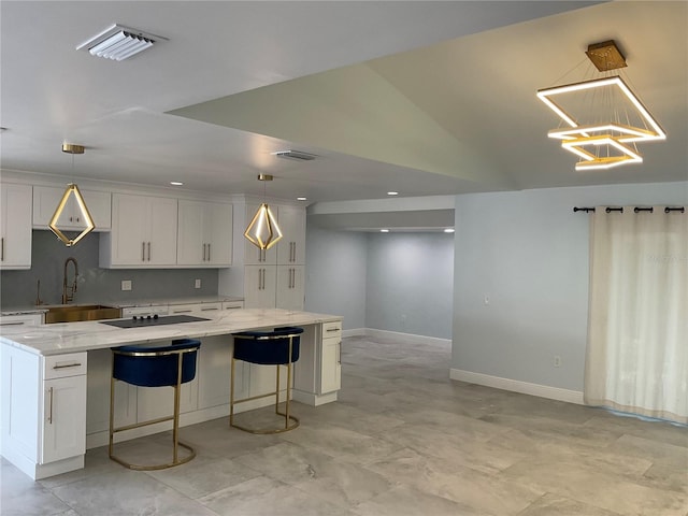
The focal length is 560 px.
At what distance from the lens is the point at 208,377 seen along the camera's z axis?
517cm

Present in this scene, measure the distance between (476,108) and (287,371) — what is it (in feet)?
10.2

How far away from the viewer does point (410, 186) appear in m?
6.32

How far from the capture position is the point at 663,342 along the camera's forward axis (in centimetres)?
560

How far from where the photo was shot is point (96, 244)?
674 centimetres

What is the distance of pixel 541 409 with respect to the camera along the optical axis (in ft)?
19.4

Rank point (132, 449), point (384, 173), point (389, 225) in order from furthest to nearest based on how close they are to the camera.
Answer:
point (389, 225) > point (384, 173) > point (132, 449)

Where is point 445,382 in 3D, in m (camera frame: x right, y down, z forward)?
(1.28, 1.57, 7.04)

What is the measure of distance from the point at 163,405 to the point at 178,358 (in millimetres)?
985

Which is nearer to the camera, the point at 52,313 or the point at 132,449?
the point at 132,449

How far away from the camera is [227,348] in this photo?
5.30 m

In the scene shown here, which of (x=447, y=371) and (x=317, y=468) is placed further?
(x=447, y=371)

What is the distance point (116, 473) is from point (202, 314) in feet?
6.13

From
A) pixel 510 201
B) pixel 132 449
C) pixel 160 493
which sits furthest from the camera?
pixel 510 201

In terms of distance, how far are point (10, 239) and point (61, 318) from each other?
0.95 metres

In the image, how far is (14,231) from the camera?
18.7 feet

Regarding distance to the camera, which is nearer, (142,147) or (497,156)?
(142,147)

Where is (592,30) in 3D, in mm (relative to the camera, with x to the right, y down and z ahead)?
(1581, -1445, 3541)

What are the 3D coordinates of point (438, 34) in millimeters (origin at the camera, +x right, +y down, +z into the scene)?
(339, -805, 2010)

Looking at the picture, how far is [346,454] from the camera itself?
174 inches

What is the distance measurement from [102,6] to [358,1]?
0.85 meters

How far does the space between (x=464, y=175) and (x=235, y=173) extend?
2.30 m

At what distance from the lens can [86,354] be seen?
3865mm
